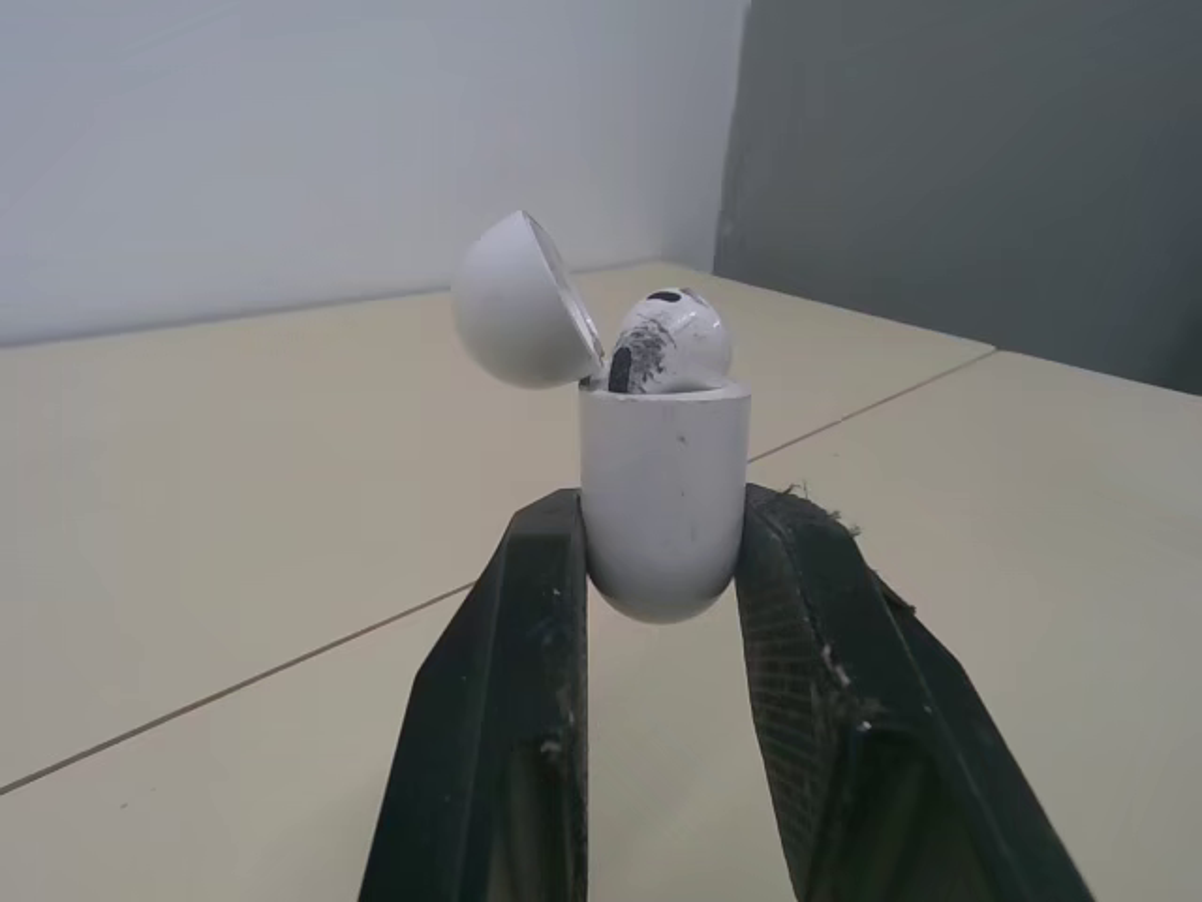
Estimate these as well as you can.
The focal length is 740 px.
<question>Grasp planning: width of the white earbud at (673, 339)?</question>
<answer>0.5 in</answer>
